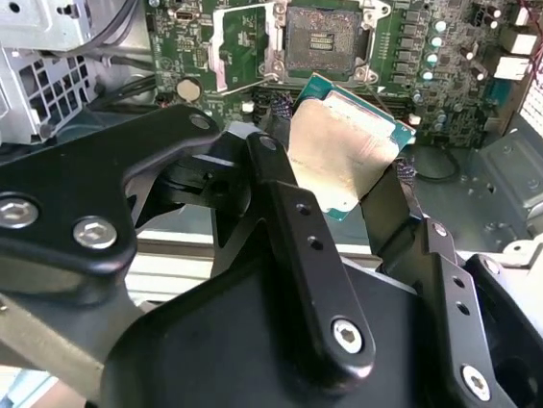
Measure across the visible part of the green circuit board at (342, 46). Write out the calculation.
Actual size ≈ 28.1 cm
Opposite edges: (153, 46), (492, 46)
Size in the image = 492 − 153 = 339 px
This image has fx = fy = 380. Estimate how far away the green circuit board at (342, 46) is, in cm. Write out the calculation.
Depth = focal length × actual size ÷ size in the image = 380 × 28.1 ÷ 339 = 31.5 cm
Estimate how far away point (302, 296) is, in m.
0.065
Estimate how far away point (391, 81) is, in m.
0.330
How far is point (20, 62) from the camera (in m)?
0.256
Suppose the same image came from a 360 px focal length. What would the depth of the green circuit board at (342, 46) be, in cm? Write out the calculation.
Depth = focal length × actual size ÷ size in the image = 360 × 28.1 ÷ 339 = 29.8 cm
